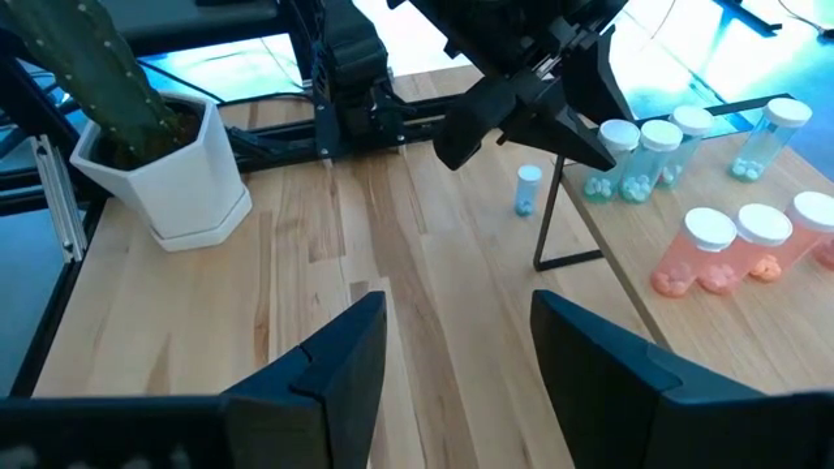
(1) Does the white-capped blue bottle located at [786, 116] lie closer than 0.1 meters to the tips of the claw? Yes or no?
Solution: No
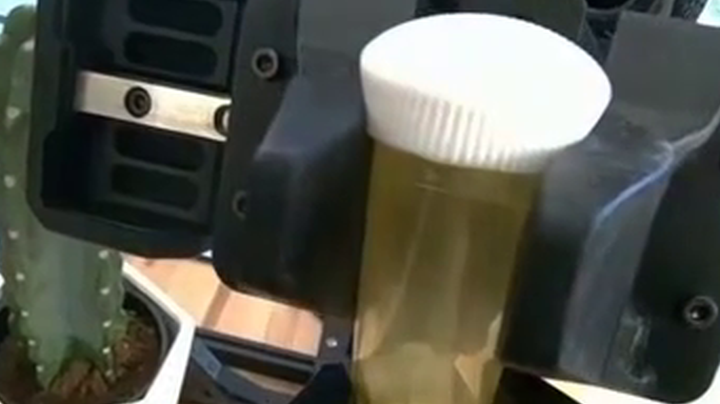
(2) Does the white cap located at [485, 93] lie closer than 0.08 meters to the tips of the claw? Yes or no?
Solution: Yes
